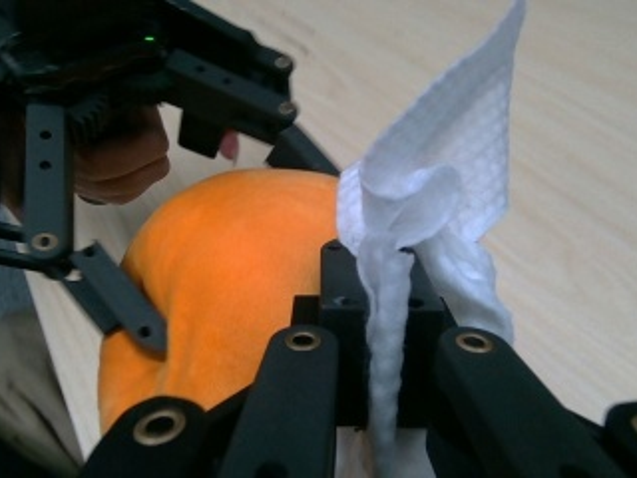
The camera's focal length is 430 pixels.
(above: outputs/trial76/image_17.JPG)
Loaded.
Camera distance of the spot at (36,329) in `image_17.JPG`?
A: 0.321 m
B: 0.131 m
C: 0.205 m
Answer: A
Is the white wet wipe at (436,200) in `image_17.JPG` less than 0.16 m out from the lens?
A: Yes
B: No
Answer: A
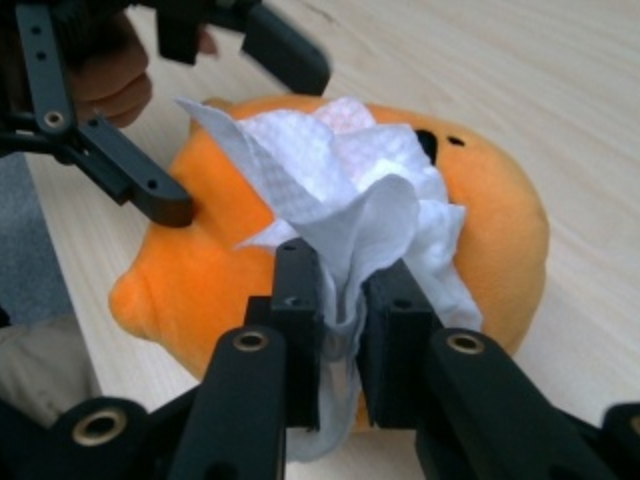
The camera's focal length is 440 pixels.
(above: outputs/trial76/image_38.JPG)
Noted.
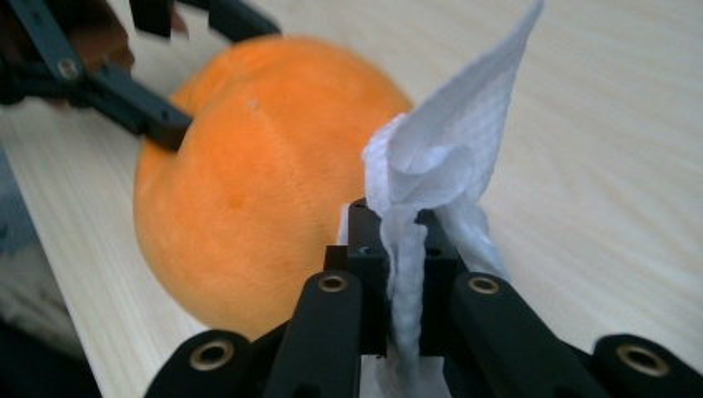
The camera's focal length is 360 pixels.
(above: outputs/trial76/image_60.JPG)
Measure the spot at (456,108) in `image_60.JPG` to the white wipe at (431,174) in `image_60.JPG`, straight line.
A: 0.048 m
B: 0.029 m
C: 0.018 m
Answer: C
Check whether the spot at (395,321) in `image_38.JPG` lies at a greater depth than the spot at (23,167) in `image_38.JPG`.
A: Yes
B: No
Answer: B
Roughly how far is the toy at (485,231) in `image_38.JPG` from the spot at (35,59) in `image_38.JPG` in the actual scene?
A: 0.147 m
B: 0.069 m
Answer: A
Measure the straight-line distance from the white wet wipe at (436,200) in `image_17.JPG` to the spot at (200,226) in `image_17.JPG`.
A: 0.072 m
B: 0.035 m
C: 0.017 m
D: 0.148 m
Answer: A
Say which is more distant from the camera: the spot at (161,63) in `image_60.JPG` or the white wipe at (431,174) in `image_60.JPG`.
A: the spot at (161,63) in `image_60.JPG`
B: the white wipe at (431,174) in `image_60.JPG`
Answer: A
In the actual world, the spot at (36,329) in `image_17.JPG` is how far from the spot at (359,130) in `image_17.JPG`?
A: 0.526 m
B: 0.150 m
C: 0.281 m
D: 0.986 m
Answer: C
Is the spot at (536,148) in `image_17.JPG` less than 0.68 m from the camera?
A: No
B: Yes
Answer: B
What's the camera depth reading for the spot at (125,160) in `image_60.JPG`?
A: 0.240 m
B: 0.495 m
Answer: A
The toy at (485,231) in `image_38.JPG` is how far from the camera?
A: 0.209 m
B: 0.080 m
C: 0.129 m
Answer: C
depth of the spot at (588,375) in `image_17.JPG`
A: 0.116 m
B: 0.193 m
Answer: B
